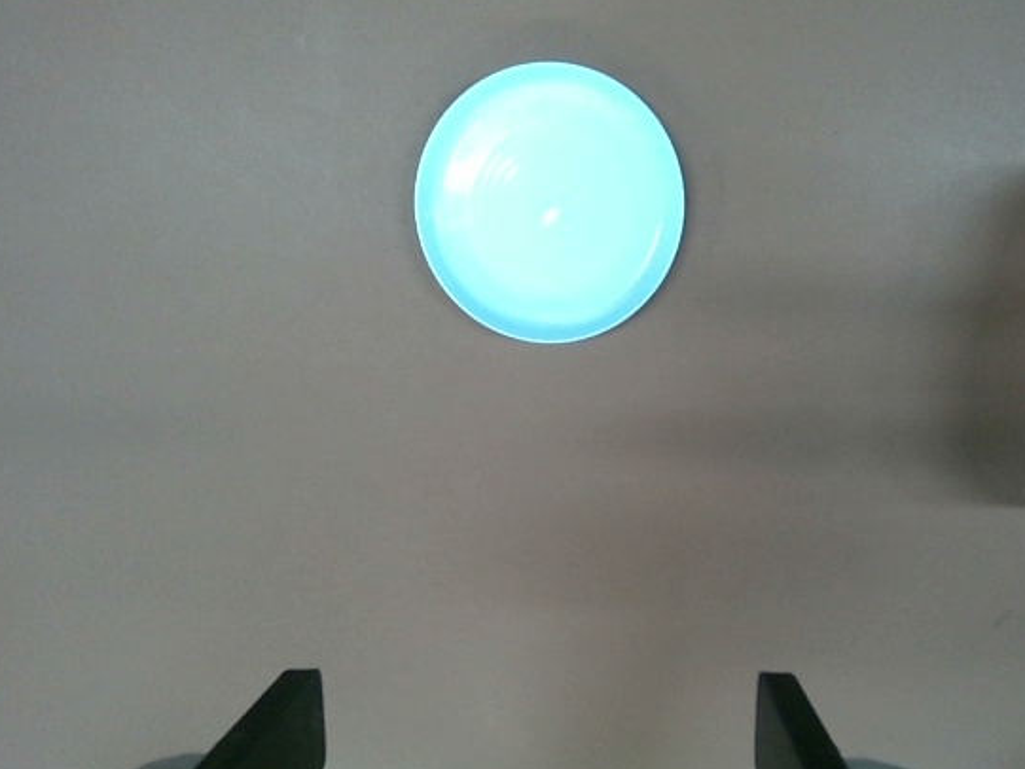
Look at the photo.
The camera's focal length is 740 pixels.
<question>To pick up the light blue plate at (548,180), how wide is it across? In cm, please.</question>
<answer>18.5 cm</answer>
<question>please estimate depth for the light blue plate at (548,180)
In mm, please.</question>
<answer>509 mm</answer>
